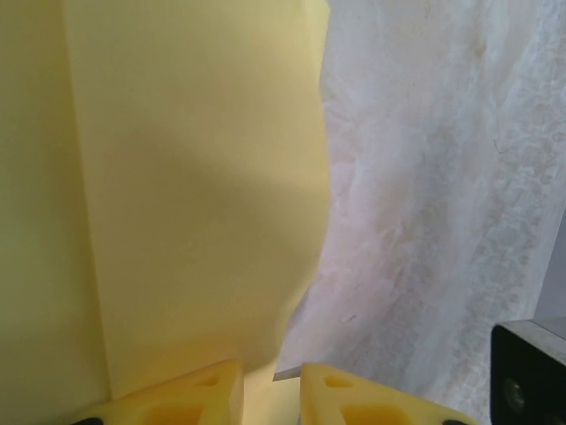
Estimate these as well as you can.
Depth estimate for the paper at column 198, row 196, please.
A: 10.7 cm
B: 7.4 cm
B
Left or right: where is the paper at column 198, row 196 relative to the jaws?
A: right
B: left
B
